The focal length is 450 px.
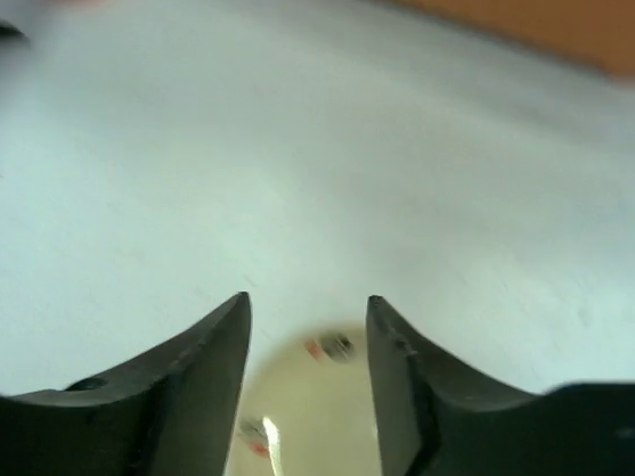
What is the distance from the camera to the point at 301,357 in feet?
0.915

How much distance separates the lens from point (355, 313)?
10.86 inches

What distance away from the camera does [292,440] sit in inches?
10.49

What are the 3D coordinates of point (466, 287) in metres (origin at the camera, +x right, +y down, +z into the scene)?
(0.086, 0.029, 0.256)

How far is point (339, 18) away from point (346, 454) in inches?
11.61

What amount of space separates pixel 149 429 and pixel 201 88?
340mm

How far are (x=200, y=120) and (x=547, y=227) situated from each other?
26.2cm

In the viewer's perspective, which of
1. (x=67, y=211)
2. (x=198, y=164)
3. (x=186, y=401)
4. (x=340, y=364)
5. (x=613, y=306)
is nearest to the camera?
(x=186, y=401)

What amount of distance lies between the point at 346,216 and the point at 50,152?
299mm

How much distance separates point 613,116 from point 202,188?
27.2 centimetres

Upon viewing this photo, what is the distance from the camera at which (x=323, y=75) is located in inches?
12.68

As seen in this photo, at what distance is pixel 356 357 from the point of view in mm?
265

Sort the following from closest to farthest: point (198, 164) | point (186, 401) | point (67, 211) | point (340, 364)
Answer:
point (186, 401), point (340, 364), point (198, 164), point (67, 211)

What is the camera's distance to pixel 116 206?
370 mm

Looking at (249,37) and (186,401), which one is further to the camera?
(249,37)

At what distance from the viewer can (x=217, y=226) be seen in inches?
12.93

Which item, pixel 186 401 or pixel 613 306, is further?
pixel 613 306

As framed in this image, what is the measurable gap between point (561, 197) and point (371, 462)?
0.611 ft

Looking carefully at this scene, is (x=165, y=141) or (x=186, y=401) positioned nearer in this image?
(x=186, y=401)

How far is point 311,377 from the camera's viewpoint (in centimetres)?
27.2

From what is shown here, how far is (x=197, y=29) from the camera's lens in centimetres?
37.9

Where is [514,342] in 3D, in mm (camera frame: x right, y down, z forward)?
(108, 57, 240)

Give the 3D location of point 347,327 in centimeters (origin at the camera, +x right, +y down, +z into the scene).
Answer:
(1.8, 5.5, 27.4)
